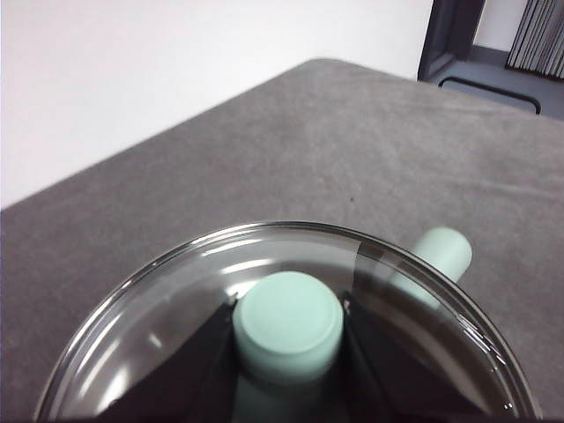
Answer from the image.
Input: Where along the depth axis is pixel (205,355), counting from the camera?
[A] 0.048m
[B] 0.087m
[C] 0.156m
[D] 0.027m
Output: B
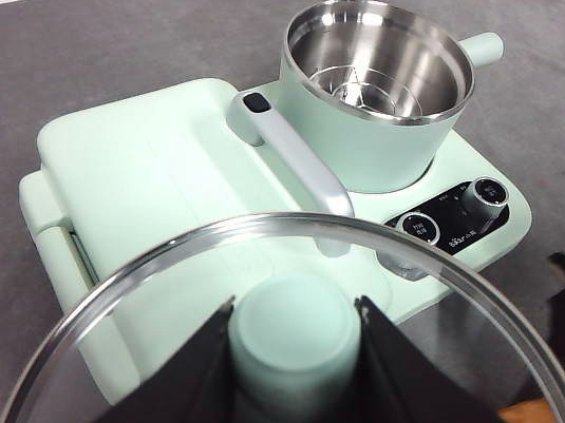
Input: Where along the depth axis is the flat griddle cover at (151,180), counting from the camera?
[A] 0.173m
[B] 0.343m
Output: B
